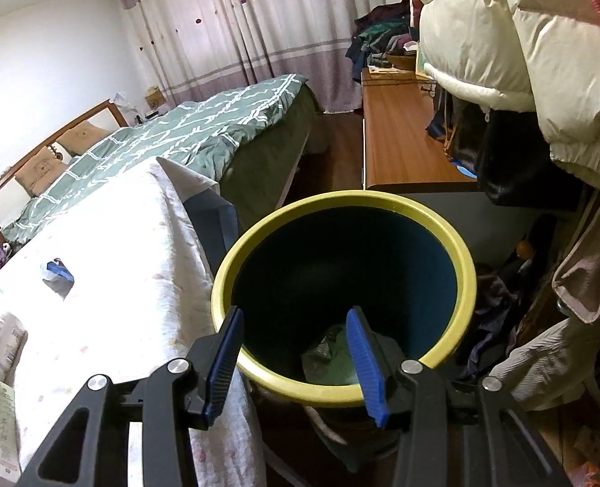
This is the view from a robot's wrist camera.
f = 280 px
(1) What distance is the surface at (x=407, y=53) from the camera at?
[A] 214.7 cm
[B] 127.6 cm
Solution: [B] 127.6 cm
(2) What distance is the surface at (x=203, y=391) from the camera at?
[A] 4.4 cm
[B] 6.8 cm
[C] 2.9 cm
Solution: [B] 6.8 cm
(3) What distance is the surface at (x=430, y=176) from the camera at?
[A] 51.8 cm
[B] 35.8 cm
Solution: [A] 51.8 cm
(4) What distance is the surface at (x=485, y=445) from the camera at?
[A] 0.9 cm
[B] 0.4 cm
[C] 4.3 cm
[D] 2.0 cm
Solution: [C] 4.3 cm
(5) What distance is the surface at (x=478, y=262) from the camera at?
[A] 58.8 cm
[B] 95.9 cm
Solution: [A] 58.8 cm
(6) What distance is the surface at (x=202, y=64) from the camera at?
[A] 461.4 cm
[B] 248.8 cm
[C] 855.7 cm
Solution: [B] 248.8 cm
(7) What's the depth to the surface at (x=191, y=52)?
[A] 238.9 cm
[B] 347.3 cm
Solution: [A] 238.9 cm
